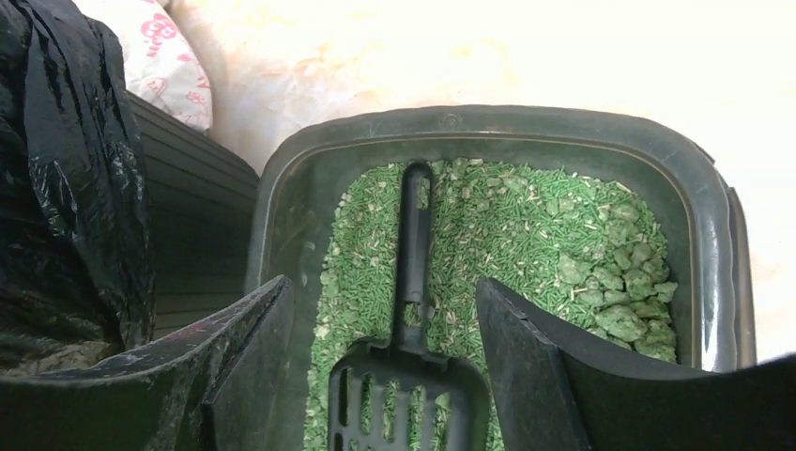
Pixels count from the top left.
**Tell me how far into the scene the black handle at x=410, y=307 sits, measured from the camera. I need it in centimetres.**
Estimated at 24.8 cm.

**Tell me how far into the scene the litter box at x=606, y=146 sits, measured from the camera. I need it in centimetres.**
Estimated at 16.2 cm.

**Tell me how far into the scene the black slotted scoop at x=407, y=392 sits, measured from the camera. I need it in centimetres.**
Estimated at 22.6 cm.

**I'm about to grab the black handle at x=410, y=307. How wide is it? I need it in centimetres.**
Something like 2.0 cm.

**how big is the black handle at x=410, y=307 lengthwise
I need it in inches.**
Best guess, 4.6 in.

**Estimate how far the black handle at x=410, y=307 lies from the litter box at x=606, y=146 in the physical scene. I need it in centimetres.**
Close to 14.0 cm.

